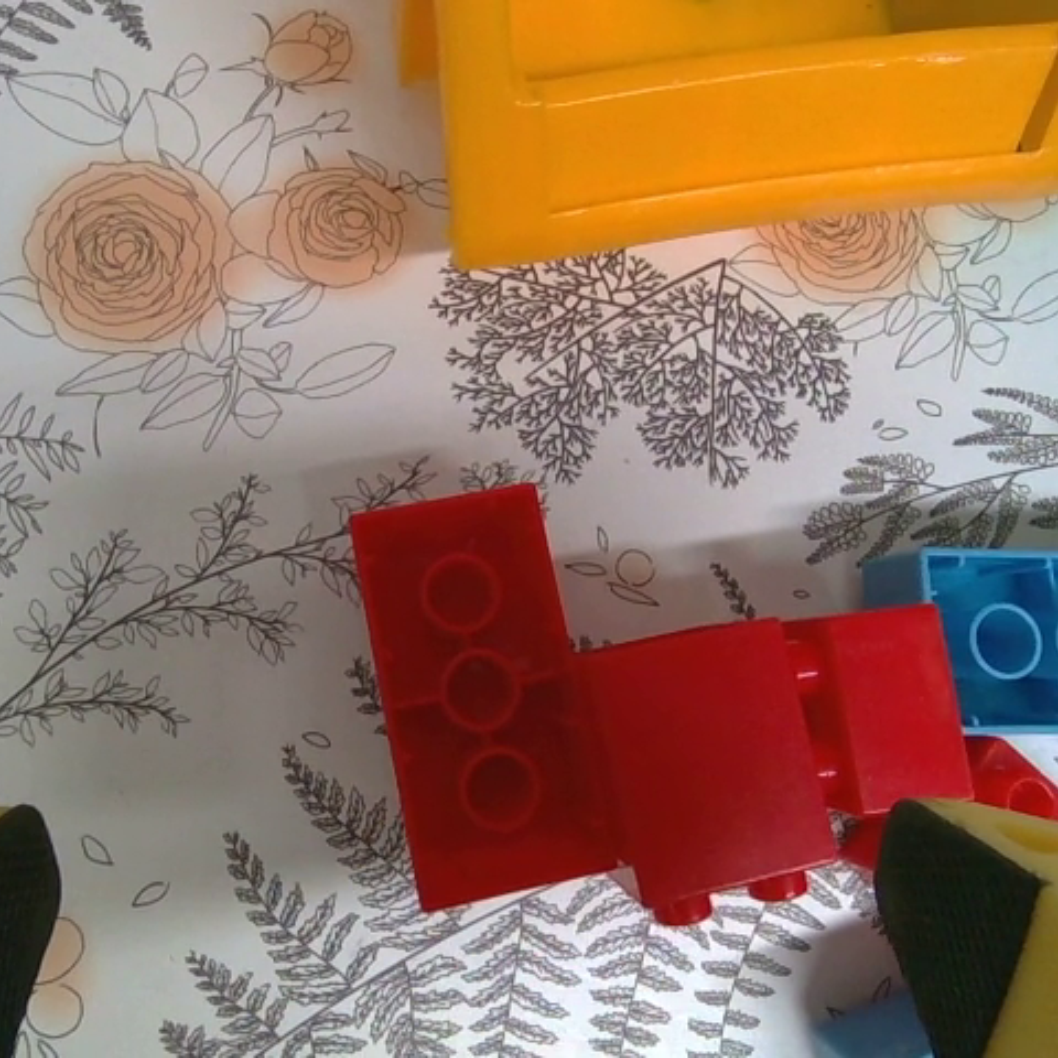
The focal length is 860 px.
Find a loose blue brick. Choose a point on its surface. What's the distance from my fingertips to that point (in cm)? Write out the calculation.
Where the fingertips would meet: at (464, 844), depth ≈ 9.4 cm
Loose blue brick: at (1039, 640), depth ≈ 14.6 cm
Forward = object depth - fingertip depth = 14.6 - 9.4 = 5.2 cm
Right of the fingertips ≈ 10.0 cm
Down from the fingertips ≈ -1.5 cm
Total distance = sqrt(forward^2 + right^2 + down^2) = sqrt(5.2^2 + 10.0^2 + (-1.5)^2) = 11.4 cm
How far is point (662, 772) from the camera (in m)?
0.130
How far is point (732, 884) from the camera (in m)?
0.128
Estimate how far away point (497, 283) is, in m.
0.174
